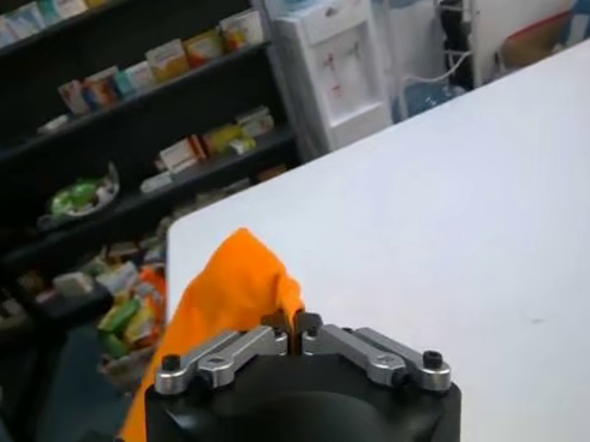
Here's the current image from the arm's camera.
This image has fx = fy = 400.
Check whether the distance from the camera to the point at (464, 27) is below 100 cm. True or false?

false

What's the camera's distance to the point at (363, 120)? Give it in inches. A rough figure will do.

~65 in

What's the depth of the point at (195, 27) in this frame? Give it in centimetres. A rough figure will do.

~161 cm

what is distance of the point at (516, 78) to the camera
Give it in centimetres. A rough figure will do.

~67 cm

